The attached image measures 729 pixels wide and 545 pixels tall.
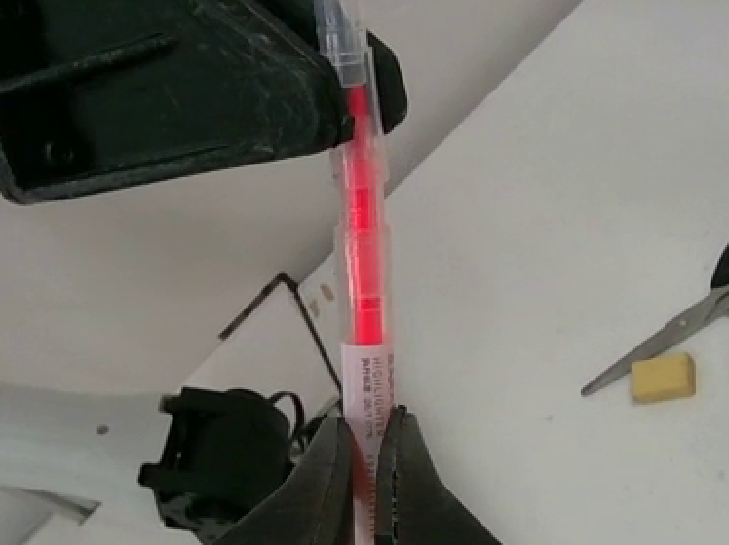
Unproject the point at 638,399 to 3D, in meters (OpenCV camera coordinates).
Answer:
(0.152, 0.071, 0.415)

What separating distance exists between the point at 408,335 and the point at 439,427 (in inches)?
3.79

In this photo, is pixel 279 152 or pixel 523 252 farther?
pixel 523 252

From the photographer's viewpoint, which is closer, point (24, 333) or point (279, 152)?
point (279, 152)

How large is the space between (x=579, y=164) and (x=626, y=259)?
109mm

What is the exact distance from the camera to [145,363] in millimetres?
776

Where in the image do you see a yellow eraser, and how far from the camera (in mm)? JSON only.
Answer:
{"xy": [663, 378], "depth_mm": 406}

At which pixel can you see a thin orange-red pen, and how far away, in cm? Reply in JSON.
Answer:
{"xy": [359, 230], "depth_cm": 13.0}

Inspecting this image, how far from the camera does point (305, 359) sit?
669 millimetres

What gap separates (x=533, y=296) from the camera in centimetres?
52.3

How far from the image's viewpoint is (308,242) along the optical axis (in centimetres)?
76.4

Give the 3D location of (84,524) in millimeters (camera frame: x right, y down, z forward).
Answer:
(-276, 250, 756)

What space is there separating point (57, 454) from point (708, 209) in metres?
0.408

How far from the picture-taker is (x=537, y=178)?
59.2 centimetres

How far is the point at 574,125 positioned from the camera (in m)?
0.597

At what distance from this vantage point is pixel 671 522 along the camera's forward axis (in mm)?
369

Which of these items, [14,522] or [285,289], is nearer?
[285,289]

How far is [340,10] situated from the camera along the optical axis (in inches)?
5.24

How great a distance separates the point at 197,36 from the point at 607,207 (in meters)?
0.433
